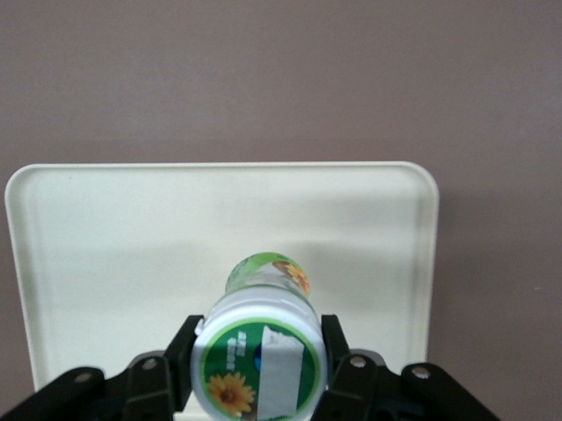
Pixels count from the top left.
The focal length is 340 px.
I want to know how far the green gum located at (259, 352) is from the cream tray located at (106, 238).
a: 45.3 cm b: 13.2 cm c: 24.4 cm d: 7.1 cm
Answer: c: 24.4 cm
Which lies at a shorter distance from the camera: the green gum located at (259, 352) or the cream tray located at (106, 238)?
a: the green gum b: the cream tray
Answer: a: the green gum
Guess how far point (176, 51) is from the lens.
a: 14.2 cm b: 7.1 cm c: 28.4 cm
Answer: c: 28.4 cm
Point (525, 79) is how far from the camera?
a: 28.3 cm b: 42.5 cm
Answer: a: 28.3 cm
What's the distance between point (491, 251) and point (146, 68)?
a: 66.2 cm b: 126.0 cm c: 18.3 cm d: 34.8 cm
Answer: d: 34.8 cm
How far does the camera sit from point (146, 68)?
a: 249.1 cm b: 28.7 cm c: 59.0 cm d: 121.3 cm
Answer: b: 28.7 cm
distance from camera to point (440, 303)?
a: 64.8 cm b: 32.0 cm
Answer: b: 32.0 cm
